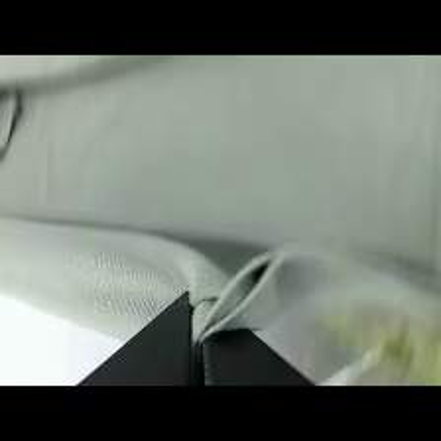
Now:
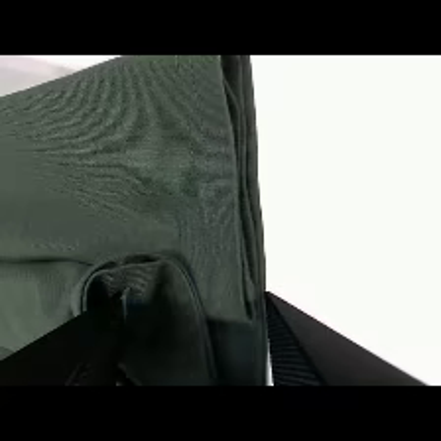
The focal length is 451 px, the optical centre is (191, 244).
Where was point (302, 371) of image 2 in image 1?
on the gripper
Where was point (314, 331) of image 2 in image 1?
on the gripper
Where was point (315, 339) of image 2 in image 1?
on the gripper
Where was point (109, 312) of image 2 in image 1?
on the gripper
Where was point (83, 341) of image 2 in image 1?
on the gripper
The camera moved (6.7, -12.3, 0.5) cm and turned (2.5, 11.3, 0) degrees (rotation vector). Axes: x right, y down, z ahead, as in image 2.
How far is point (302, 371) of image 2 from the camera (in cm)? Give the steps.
Match in image 1: it moves with the camera, so can't triangulate
Depth by eye: about 13.2 cm
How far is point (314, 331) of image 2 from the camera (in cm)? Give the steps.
Match in image 1: it moves with the camera, so can't triangulate
Depth by eye: about 13.5 cm
